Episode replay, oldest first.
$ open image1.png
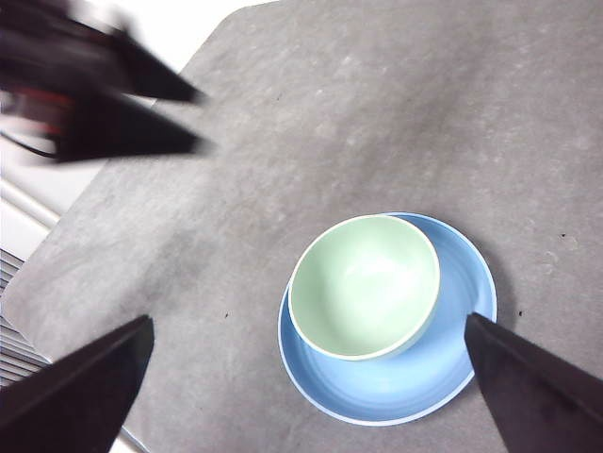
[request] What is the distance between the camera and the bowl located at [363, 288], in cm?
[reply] ~41.8 centimeters
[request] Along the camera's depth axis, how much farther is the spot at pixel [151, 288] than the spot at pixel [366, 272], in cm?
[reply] ~14.3 centimeters
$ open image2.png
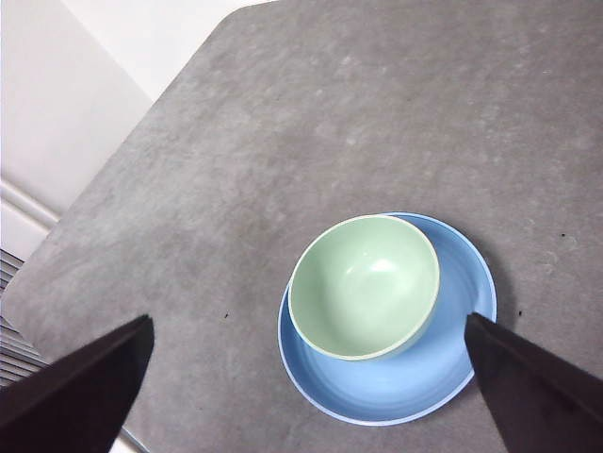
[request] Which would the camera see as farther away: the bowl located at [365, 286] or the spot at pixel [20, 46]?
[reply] the spot at pixel [20, 46]
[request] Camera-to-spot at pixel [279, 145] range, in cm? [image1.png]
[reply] ~62.2 centimeters
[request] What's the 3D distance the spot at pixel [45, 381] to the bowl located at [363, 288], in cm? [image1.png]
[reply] ~35.1 centimeters
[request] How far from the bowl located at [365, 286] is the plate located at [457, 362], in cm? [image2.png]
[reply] ~11.0 centimeters
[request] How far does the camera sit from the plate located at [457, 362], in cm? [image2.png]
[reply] ~34.5 centimeters
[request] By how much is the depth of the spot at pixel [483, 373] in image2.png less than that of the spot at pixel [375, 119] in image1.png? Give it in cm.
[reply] 44.8 centimeters
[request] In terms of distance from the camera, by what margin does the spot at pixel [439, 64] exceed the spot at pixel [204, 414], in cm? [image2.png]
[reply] ~13.3 centimeters
